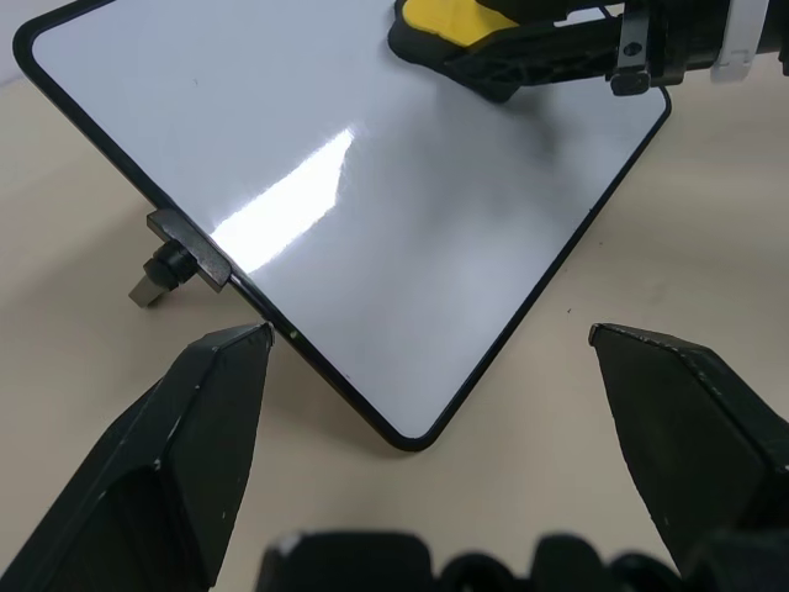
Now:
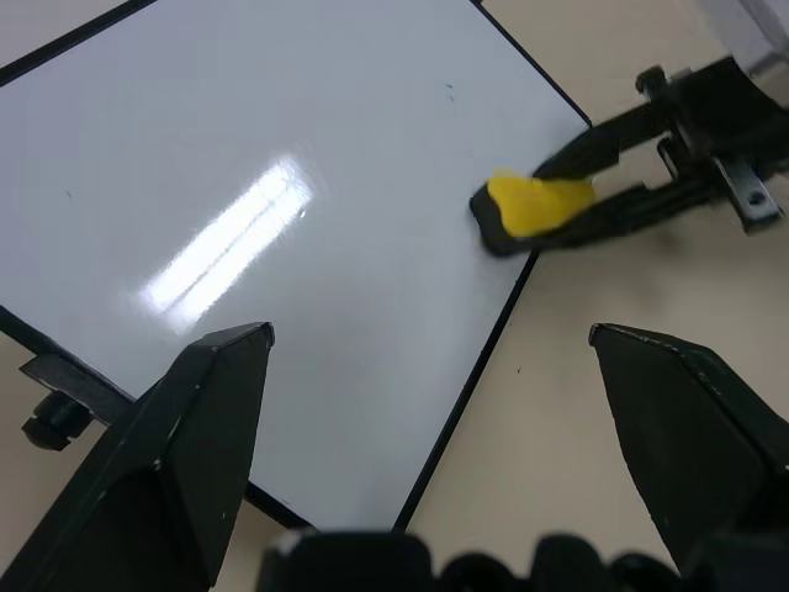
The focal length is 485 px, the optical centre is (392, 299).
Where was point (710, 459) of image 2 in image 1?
on the gripper
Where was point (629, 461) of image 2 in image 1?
on the gripper
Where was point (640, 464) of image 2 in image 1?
on the gripper
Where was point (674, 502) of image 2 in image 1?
on the gripper
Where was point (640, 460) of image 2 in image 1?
on the gripper
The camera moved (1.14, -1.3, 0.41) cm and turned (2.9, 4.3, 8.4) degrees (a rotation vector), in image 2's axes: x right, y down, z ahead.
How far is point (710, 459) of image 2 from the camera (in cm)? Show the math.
Same point in image 1: it moves with the camera, so can't triangulate
Depth by eye ~ 6.6 cm
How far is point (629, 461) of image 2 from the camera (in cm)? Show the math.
Same point in image 1: it moves with the camera, so can't triangulate
Depth by eye ~ 8.8 cm
